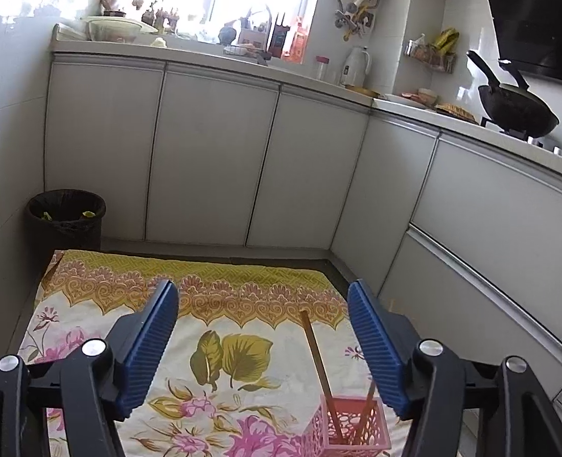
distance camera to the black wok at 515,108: 0.747 meters
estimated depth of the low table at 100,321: 0.435 meters
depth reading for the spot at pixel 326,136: 1.182 meters
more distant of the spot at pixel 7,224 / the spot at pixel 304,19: The spot at pixel 304,19
